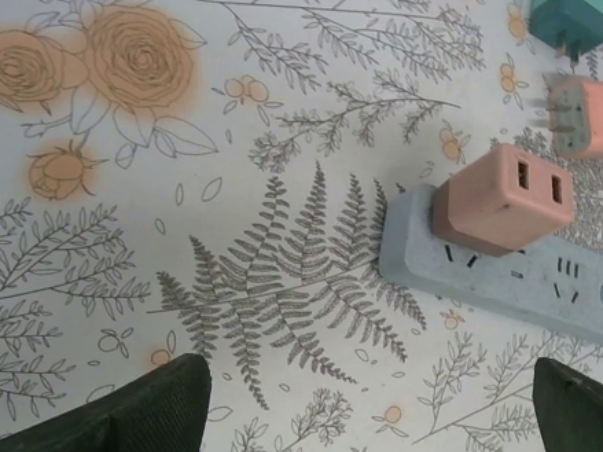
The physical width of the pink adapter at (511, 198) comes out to 6 centimetres.
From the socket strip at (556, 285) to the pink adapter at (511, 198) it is 9 centimetres.
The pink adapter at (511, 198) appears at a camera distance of 20 centimetres.
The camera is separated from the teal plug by 30 centimetres.
